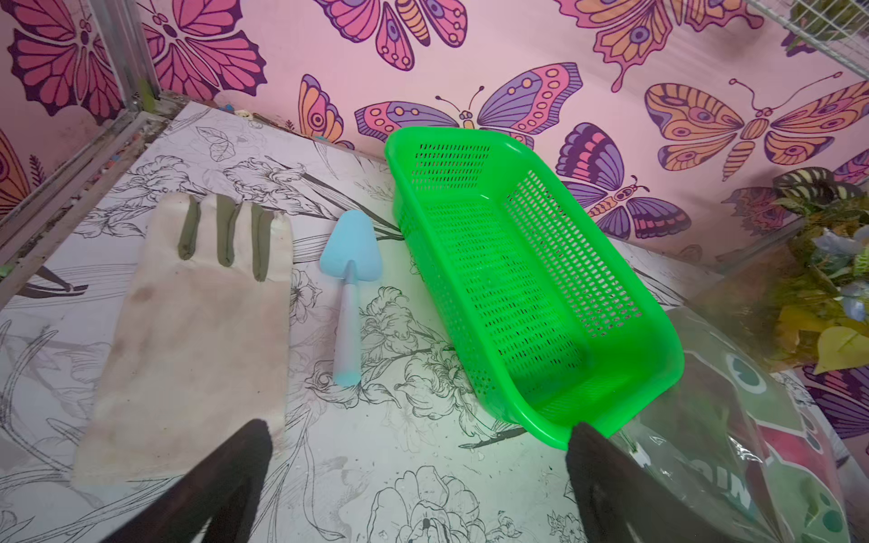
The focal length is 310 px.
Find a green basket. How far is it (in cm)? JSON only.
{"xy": [568, 347], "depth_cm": 41.0}
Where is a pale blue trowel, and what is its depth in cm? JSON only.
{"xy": [351, 261], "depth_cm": 36.0}
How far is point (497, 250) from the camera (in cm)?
47.0
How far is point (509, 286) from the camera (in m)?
0.437
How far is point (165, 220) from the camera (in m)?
0.307
